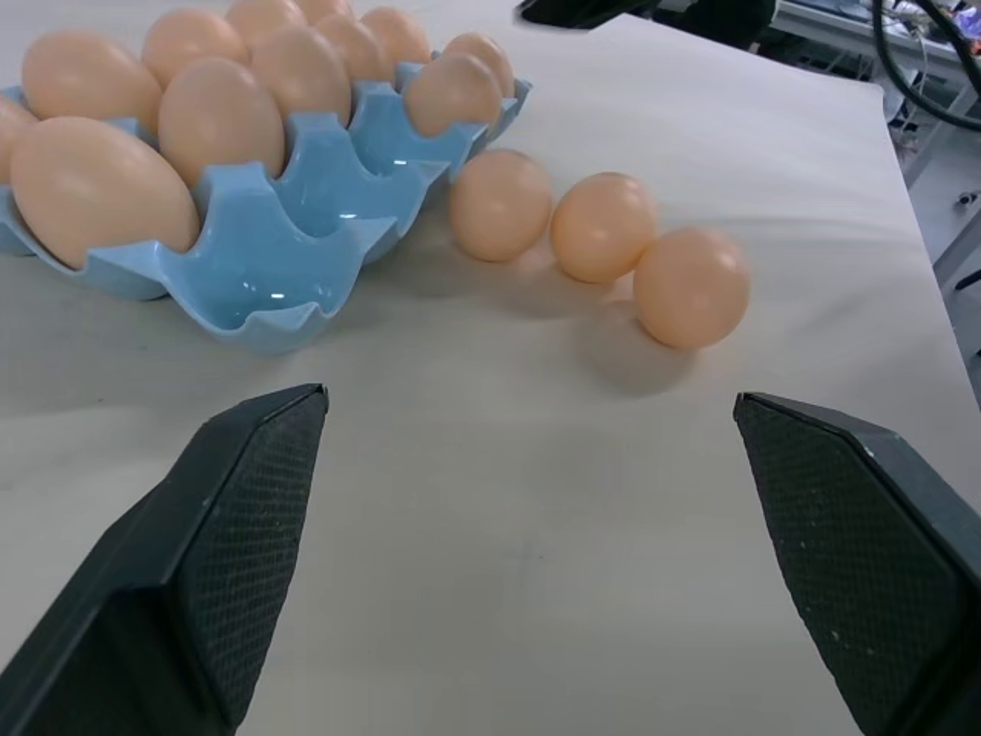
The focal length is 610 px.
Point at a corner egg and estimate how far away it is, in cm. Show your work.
Position in the image: (94, 187)
Opposite edges: (92, 119), (112, 244)
Size in pixels = √((112 − 92)² + (244 − 119)²) = 127 px
Actual size ≈ 3.5 cm
Depth = focal length × actual size / size in pixels = 610 × 3.5 / 127 = 16.8 cm
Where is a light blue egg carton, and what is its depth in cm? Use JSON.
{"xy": [284, 246], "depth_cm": 18.5}
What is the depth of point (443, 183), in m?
0.223
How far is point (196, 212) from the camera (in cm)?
18.0
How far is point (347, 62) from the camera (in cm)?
25.8
